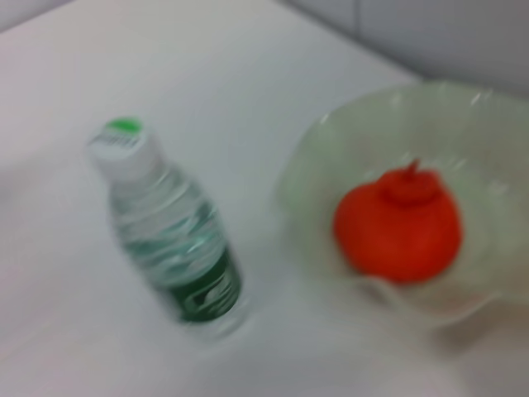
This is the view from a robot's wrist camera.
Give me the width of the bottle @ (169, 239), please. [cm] 5.7 cm, roughly.
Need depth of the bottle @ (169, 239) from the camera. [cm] Approximately 27.6 cm.
